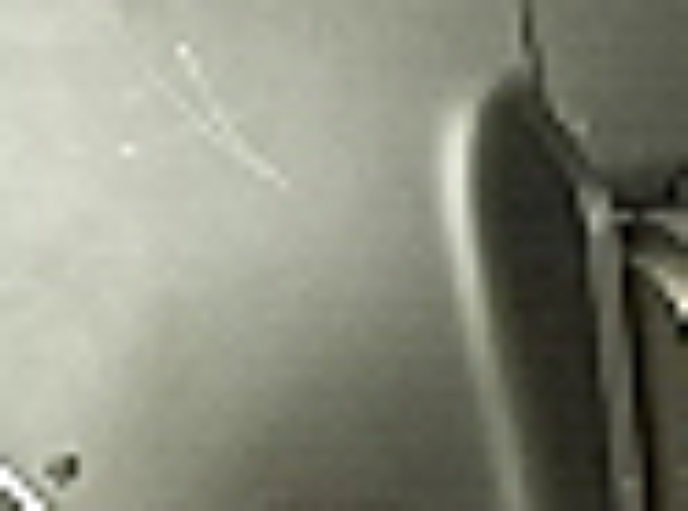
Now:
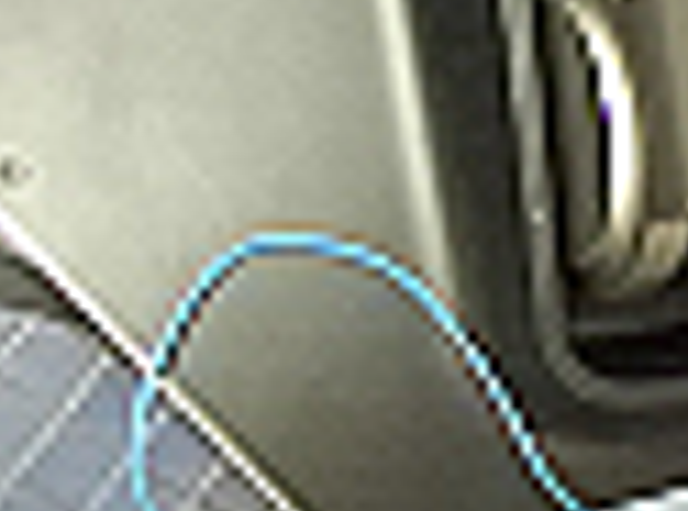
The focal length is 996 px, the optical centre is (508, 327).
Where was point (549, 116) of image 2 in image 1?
[637, 383]
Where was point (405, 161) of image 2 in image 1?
[483, 427]
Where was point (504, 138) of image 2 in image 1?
[594, 414]
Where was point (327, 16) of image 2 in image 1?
[400, 278]
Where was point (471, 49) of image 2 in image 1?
[557, 317]
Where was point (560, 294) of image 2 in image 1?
out of view
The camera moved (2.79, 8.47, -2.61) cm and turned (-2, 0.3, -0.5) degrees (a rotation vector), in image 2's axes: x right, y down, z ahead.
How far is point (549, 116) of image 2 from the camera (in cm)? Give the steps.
Match in image 1: (637, 383)
Lens distortion: small
Corrected for the turn = (637, 383) rotated by (2, -0.3, 0.5) degrees = (631, 349)
Shift in y = 349 − 116 = 233 px
Pixels from centre = 349 − 327 = 22 px
Depth = (focal length × move down − pixels from centre × move ahead) / shift = (996 × 8.47 − 22 × (-2.61)) / 233 = (8436.12 − (-57.42)) / 233 = 8493.54 / 233 = 36.5 cm
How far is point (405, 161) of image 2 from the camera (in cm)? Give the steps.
Match in image 1: (483, 427)
Lens distortion: small
Corrected for the turn = (483, 427) rotated by (2, -0.3, 0.5) degrees = (477, 392)
Shift in y = 392 − 161 = 231 px
Pixels from centre = 392 − 327 = 65 px
Depth = (focal length × move down − pixels from centre × move ahead) / shift = (996 × 8.47 − 65 × (-2.61)) / 231 = (8436.12 − (-169.65)) / 231 = 8605.77 / 231 = 37.3 cm
